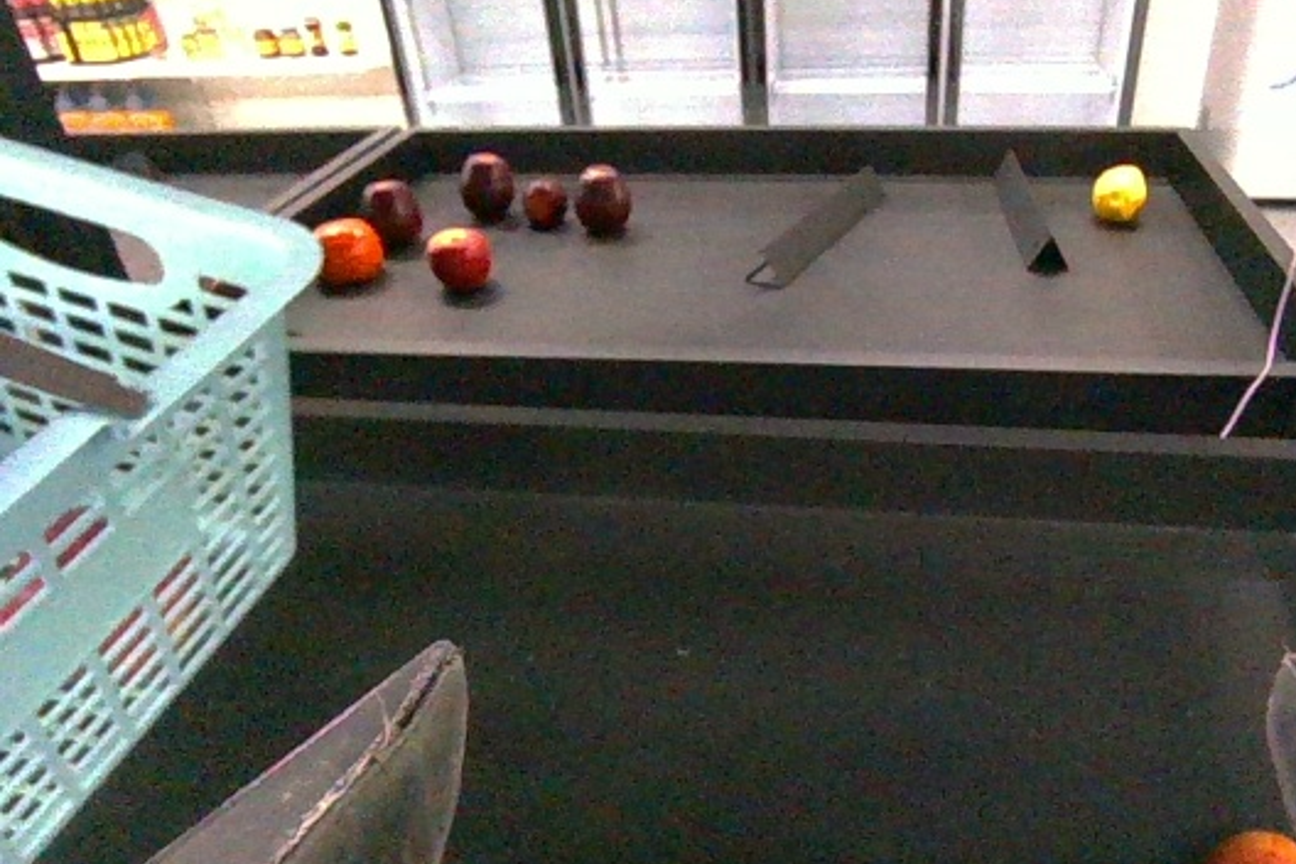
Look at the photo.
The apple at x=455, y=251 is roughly 3 inches across.
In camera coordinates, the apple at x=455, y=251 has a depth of 45 inches.
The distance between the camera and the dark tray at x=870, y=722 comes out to 25 inches.
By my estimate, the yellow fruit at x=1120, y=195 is 51 inches from the camera.
